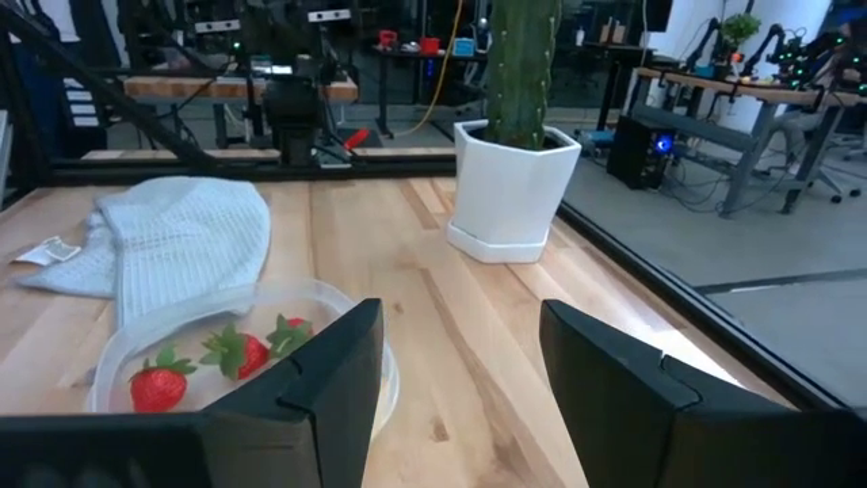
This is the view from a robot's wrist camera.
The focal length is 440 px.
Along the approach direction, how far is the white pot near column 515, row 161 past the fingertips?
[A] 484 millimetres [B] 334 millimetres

B

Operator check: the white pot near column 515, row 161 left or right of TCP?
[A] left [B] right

B

